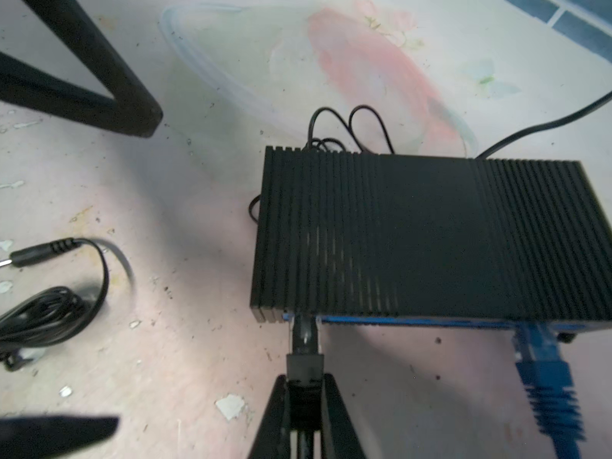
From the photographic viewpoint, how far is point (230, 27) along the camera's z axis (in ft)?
0.746

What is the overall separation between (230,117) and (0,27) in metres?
0.200

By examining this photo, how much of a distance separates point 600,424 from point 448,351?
0.077 m

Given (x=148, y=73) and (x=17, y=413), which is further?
(x=148, y=73)

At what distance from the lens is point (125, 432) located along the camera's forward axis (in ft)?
0.351

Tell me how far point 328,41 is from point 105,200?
0.208 metres

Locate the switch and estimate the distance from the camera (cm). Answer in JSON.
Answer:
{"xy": [425, 235], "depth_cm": 10.4}

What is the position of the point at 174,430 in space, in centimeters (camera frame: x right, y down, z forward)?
(-5.8, 8.2, 10.9)

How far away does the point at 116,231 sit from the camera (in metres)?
0.144

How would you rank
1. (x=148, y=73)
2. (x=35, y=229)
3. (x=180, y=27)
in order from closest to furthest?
(x=35, y=229) < (x=148, y=73) < (x=180, y=27)

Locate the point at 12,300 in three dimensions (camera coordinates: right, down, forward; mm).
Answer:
(-147, 33, 125)

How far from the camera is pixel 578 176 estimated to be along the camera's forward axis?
0.119 meters

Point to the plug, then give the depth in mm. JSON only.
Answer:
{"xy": [303, 342], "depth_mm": 89}

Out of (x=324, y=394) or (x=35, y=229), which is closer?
(x=324, y=394)

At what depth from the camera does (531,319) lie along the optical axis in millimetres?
91

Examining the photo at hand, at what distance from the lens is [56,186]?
153 millimetres

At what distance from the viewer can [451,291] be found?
0.310 ft

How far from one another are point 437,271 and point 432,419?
0.072 m

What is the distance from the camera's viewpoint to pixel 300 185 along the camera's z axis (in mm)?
109
